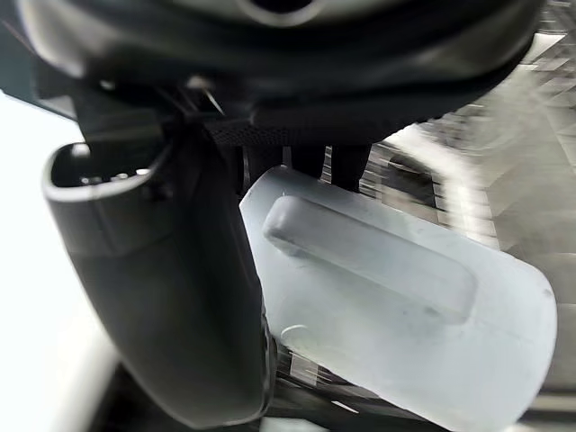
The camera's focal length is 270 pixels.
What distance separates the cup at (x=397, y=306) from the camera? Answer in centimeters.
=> 8.6 centimeters
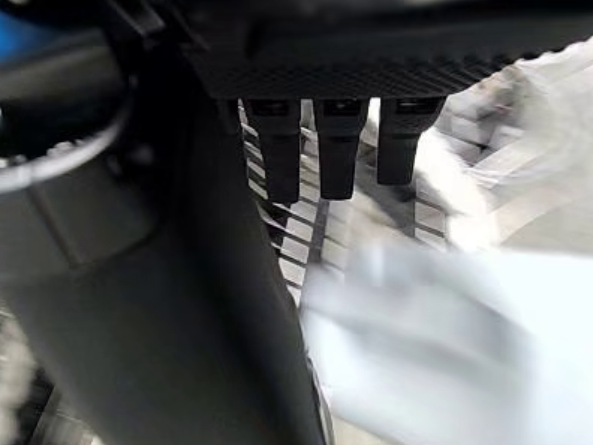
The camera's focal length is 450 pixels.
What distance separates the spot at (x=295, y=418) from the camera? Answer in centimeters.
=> 8.0 centimeters
